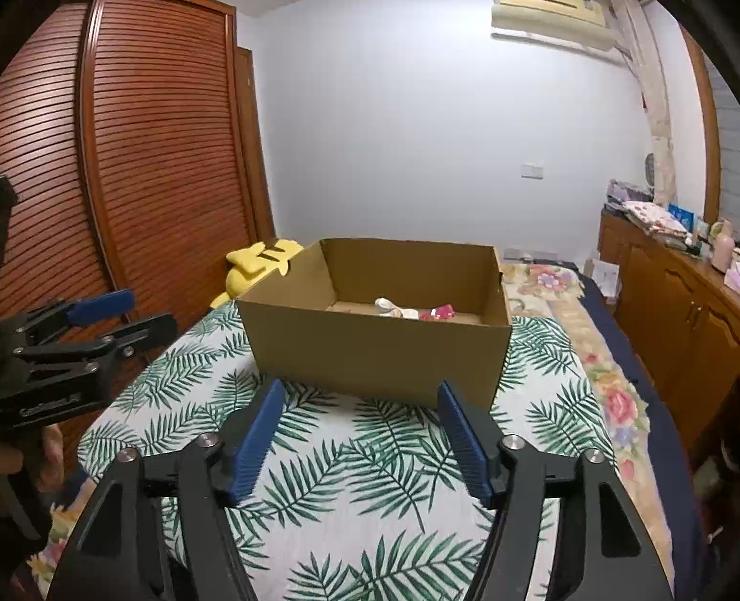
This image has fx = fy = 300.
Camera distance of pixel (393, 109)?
about 1.67 m

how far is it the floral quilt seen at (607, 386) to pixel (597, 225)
about 1.65 m

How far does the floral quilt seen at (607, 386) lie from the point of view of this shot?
about 0.58 m

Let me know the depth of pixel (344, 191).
about 2.04 m

